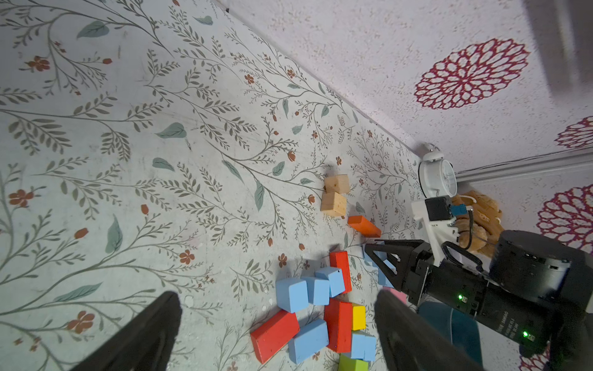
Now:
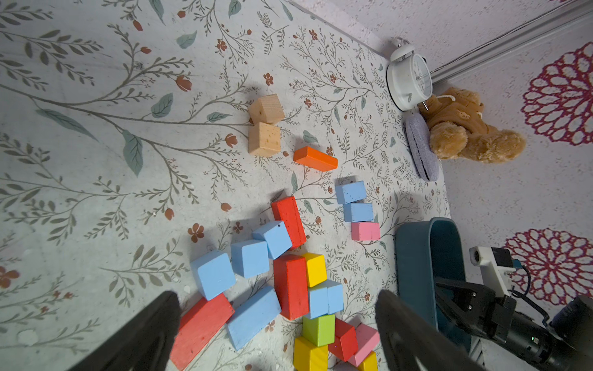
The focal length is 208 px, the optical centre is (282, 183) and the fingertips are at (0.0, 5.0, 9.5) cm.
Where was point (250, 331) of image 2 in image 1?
[305, 353]
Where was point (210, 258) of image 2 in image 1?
[293, 282]
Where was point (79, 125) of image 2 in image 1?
[238, 173]
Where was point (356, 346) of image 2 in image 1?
out of view
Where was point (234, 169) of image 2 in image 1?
[310, 220]
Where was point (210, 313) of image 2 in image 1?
[285, 324]
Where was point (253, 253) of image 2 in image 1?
[319, 287]
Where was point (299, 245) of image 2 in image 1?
[345, 292]
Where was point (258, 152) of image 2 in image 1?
[327, 212]
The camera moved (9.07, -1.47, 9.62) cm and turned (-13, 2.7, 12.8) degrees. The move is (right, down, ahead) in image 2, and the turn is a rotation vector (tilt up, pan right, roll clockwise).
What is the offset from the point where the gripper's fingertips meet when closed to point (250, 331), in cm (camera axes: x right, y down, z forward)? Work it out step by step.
Same point in image 1: (305, 353)
Lens distortion: small
With the camera's turn undone = (305, 353) rotated by (13, -2.7, -12.8) degrees = (320, 278)
Disparity in x = 320 - 250 = 70 px
Pixels from centre = 320 - 282 = 38 px
Depth = (focal length · move right - pixels from centre · move ahead) / disparity = (208 · 9.07 - 38 · 9.62) / 70 = (1886.56 - 365.56) / 70 = 1521 / 70 = 21.7 cm
Right of the camera ≈ -3.2 cm
Down from the camera ≈ 14.5 cm
From the fingertips = (right, down, depth) - fingertips = (-3.2, 14.5, 21.7) - (0.0, 5.0, 9.5) = (-3.2, 9.5, 12.2) cm
Is that point where the fingertips would close? no
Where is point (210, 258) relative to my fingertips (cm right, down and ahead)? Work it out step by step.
Same point in image 1: (293, 282)
Lens distortion: small
With the camera's turn undone = (293, 282) rotated by (13, -2.7, -12.8) degrees = (298, 226)
Disparity in x = 298 - 210 = 88 px
Pixels from centre = 298 - 282 = 16 px
Depth = (focal length · move right - pixels from centre · move ahead) / disparity = (208 · 9.07 - 16 · 9.62) / 88 = (1886.56 - 153.92) / 88 = 1732.64 / 88 = 19.7 cm
Right of the camera ≈ -6.8 cm
Down from the camera ≈ 6.7 cm
From the fingertips = (right, down, depth) - fingertips = (-6.8, 6.7, 19.7) - (0.0, 5.0, 9.5) = (-6.8, 1.7, 10.2) cm
Is that point where the fingertips would close? no
